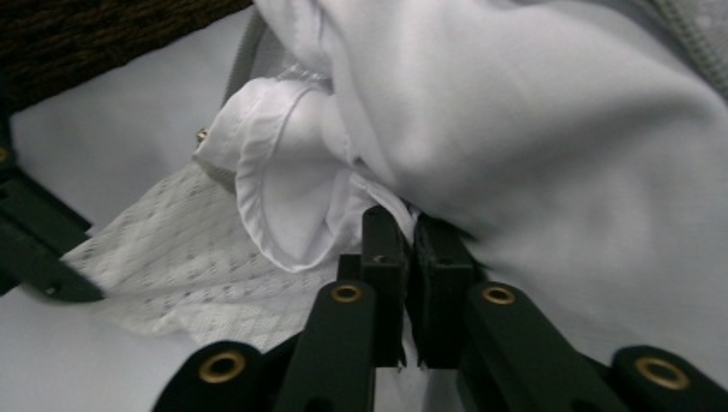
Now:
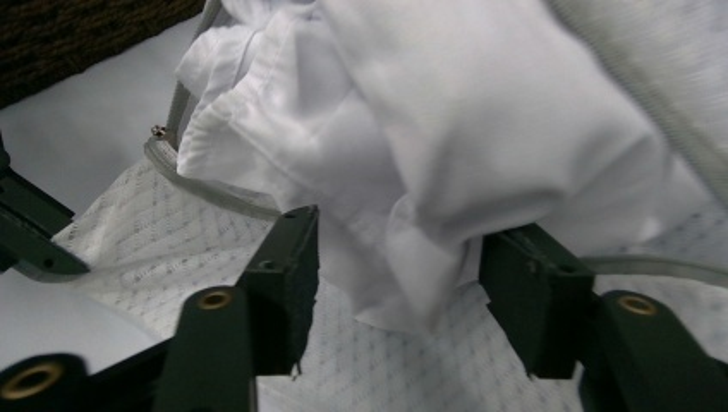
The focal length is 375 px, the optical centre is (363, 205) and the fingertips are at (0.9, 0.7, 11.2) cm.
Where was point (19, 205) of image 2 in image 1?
[26, 214]
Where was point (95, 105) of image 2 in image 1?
[134, 100]
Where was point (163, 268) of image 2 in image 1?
[200, 295]
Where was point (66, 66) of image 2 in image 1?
[107, 58]
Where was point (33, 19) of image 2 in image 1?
[76, 6]
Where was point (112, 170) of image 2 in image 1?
[144, 174]
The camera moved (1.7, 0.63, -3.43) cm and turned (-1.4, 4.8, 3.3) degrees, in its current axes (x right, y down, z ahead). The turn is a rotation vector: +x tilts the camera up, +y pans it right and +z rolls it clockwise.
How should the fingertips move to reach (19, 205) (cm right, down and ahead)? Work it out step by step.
In image 1: (26, 214)
Lens distortion: small
With the camera's turn undone = (26, 214) rotated by (1.4, -4.8, -3.3) degrees = (-34, 227)
Parallax in x = -34 − 19 = -53 px
Pixels from centre = -34 − 363 = -397 px
Depth = (focal length × move right − pixels from centre × move ahead) / parallax = (375 × 1.7 − (-397) × (-3.43)) / (-53) = (637.5 − 1361.71) / (-53) = -724.21 / (-53) = 13.7 cm
Right of the camera = (x − centre x) × depth / focal length = (19 − 363) × 13.7 / 375 = -12.6 cm
Down from the camera = (y − centre y) × depth / focal length = (205 − 205) × 13.7 / 375 = 0.0 cm
From the fingertips = (right, down, depth) − fingertips = (-12.6, 0.0, 13.7) − (0.9, 0.7, 11.2) = (-13.5, -0.7, 2.5) cm
Between the fingers? no
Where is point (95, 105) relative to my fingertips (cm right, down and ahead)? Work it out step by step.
In image 1: (134, 100)
Lens distortion: small, but the point shifts too little to triangulate reliably
Estimated depth ≈ 22.9 cm
Right of the camera ≈ -16.6 cm
Down from the camera ≈ -6.2 cm
From the fingertips = (right, down, depth) − fingertips = (-16.6, -6.2, 22.9) − (0.9, 0.7, 11.2) = (-17.5, -6.9, 11.7) cm
Between the fingers? no
